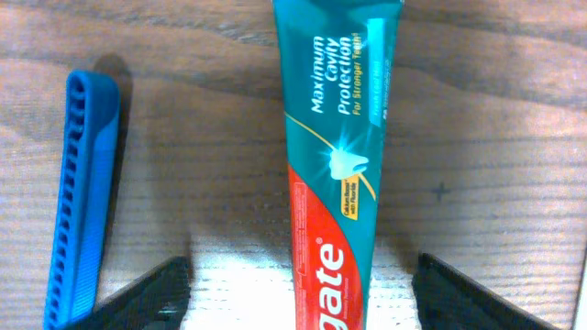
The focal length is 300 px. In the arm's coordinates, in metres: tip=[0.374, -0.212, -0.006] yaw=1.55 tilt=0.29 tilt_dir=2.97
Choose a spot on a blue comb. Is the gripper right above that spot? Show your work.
Blue comb: at (93, 104)
Spot straight below the gripper: (292, 270)
Error right in the image ≈ -0.052 m
Error up in the image ≈ 0.052 m
Image right, in the arm's axes = (cos(yaw), sin(yaw)) = (cos(1.55), sin(1.55)) = (0.021, 1.000)
Image up, in the arm's axes = (-sin(yaw), cos(yaw)) = (-1.000, 0.021)
Move = error right × image right + error up × image up = -0.052 × (0.021, 1.000) + 0.052 × (-1.000, 0.021) = (-0.053, -0.051) m
Target = tip + move = (0.374, -0.212) + (-0.053, -0.051) = (0.321, -0.263) m
Length of the move = √((-0.053)² + (-0.051)²) = 0.074 m
Lined up (within 0.02 m)? 0.074 ≥ 0.02, so no
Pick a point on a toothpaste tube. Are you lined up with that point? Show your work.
Toothpaste tube: at (335, 32)
Spot straight below the gripper: (292, 270)
Error right in the image ≈ 0.009 m
Error up in the image ≈ 0.069 m
Image right, in the arm's axes = (cos(yaw), sin(yaw)) = (cos(1.55), sin(1.55)) = (0.021, 1.000)
Image up, in the arm's axes = (-sin(yaw), cos(yaw)) = (-1.000, 0.021)
Move = error right × image right + error up × image up = 0.009 × (0.021, 1.000) + 0.069 × (-1.000, 0.021) = (-0.069, 0.010) m
Target = tip + move = (0.374, -0.212) + (-0.069, 0.010) = (0.305, -0.202) m
Length of the move = √((-0.069)² + 0.010²) = 0.070 m
Lined up (within 0.02 m)? 0.070 ≥ 0.02, so no
